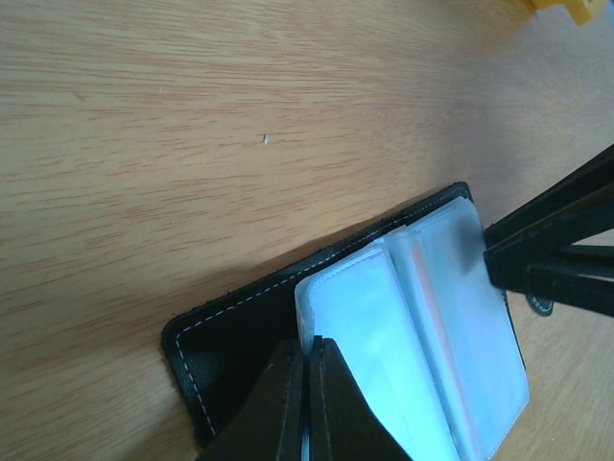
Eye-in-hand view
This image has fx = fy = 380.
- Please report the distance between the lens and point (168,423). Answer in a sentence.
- Point (168,423) sits 0.088 m from the camera.
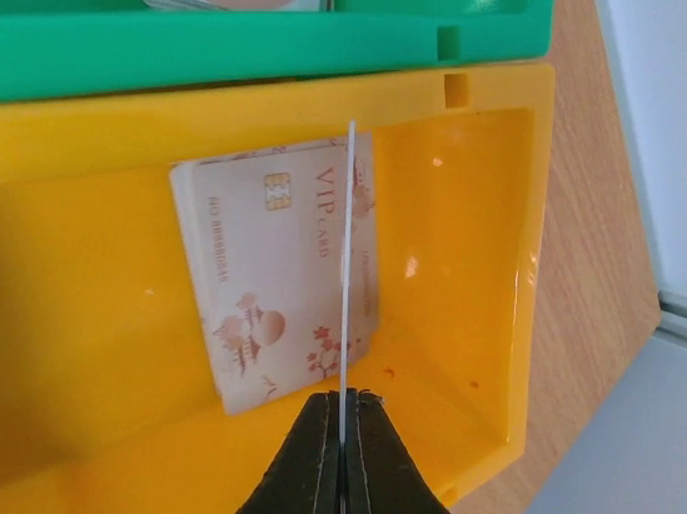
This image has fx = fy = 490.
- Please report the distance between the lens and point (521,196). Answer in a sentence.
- Point (521,196) sits 0.131 m from the camera.
